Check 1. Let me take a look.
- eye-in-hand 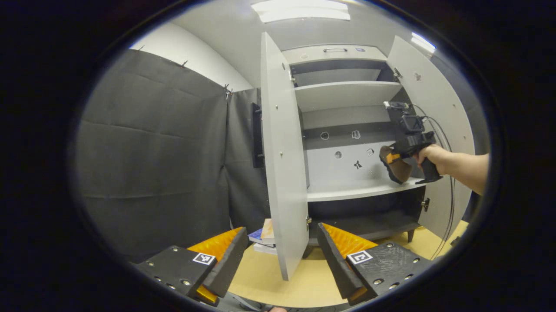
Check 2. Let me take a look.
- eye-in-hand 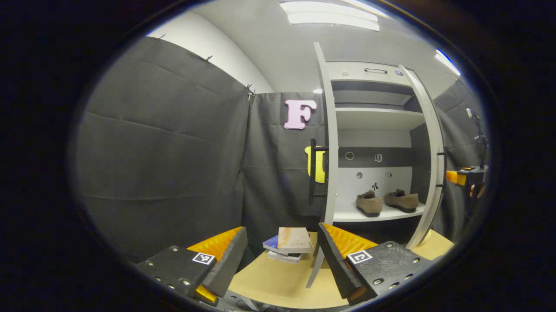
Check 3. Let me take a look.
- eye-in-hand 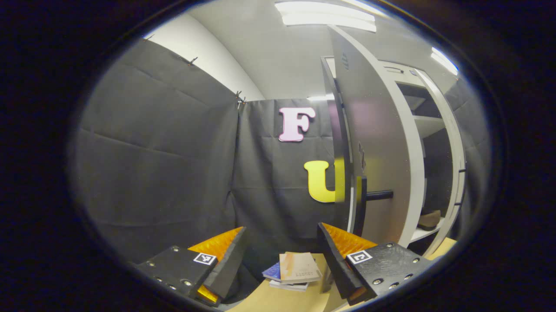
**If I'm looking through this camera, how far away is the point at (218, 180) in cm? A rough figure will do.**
82 centimeters, roughly.

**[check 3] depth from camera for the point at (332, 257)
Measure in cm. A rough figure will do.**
Close to 8 centimeters.

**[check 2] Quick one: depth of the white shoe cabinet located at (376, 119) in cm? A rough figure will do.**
The depth is 50 centimeters.

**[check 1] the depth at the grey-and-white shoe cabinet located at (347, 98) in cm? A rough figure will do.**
That's 52 centimeters.

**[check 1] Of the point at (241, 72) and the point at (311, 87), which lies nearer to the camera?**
The nearer one is the point at (311, 87).

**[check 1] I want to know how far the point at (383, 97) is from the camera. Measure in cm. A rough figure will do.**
Estimated at 46 centimeters.

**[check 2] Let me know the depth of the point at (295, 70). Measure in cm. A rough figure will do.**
Estimated at 211 centimeters.

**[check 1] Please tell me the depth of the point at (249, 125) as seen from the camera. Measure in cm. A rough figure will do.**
The point at (249, 125) sits about 111 centimeters away.

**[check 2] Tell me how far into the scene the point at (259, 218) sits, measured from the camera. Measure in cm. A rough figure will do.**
Roughly 107 centimeters from the viewpoint.

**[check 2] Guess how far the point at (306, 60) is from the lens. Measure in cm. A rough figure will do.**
I'd estimate 177 centimeters.

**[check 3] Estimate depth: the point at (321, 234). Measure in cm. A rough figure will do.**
Estimated at 12 centimeters.

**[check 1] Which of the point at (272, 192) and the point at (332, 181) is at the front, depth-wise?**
I'd say the point at (272, 192).

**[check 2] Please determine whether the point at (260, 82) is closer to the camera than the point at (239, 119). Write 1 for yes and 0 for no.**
0

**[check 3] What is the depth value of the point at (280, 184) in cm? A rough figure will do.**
It's roughly 91 centimeters from the lens.

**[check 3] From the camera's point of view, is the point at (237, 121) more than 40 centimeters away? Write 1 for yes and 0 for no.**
1

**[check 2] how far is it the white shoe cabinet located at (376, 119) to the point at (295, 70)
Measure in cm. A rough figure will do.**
Close to 231 centimeters.

